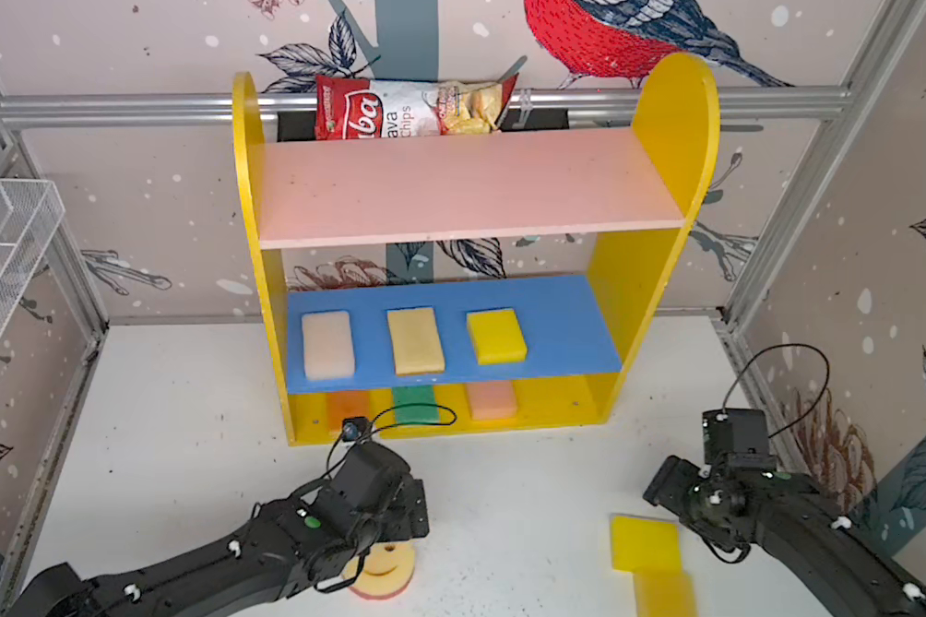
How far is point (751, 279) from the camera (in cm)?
119.2
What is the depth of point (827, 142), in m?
0.99
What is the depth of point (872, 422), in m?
0.96
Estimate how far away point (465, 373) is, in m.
0.98
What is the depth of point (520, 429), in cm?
108.3
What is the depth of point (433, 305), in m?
1.02
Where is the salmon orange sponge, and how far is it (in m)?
(490, 400), 1.067 m
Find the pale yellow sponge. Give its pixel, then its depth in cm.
(418, 347), 98.0 cm
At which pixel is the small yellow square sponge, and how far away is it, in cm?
(497, 335), 99.7 cm
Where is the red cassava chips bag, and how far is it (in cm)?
(346, 107), 87.9 cm
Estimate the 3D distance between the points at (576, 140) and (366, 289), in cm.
47.3
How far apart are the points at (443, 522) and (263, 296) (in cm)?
42.0
